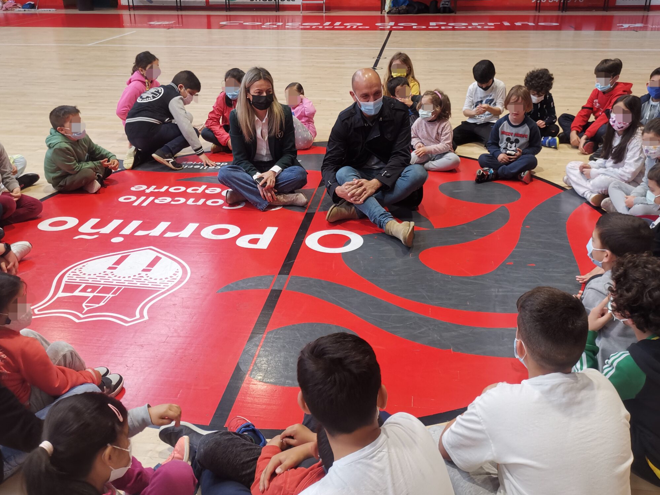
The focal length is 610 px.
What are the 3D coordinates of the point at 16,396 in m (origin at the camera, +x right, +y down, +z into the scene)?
(-1.13, 0.53, 2.20)

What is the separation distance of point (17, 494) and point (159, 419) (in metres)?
0.61

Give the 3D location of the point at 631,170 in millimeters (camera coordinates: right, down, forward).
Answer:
(2258, -575, 4602)

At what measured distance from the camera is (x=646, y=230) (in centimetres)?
280

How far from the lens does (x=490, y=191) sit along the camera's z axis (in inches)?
203

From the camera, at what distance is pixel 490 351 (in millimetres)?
3101

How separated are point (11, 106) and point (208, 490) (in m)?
7.12

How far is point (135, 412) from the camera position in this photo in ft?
7.62

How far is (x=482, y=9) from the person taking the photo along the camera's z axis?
17884 mm

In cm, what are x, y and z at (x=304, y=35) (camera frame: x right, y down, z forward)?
(-57, -473, 1350)

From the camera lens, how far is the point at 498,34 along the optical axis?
13.0m

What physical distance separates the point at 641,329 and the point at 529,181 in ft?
10.8

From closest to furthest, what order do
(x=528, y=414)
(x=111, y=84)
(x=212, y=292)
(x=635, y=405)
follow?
(x=528, y=414)
(x=635, y=405)
(x=212, y=292)
(x=111, y=84)

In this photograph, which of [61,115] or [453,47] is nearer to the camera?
[61,115]

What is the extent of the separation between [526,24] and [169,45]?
27.5 ft

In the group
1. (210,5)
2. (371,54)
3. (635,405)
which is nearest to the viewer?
(635,405)

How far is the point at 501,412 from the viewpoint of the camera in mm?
1782

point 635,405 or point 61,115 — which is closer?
point 635,405

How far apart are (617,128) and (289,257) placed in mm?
2761

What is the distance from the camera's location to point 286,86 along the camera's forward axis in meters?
8.45

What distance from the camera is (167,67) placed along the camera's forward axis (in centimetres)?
993

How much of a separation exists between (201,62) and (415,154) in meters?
6.01

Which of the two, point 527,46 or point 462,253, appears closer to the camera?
point 462,253
